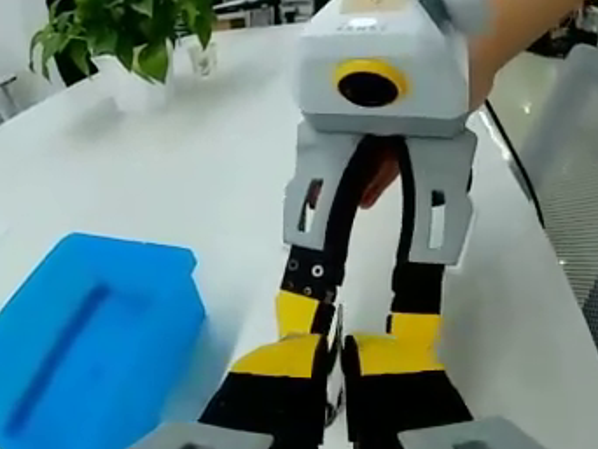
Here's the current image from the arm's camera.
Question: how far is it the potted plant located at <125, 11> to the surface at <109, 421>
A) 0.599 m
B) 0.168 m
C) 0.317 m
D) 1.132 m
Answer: A

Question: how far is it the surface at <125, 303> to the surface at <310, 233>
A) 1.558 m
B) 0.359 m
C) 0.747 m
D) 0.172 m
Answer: D

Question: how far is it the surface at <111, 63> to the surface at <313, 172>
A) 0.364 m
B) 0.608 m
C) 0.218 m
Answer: B

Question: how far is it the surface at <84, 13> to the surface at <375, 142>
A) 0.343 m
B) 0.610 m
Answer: B

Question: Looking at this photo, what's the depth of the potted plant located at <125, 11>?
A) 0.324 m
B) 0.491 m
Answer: B

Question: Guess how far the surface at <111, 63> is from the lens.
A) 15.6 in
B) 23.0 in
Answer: B

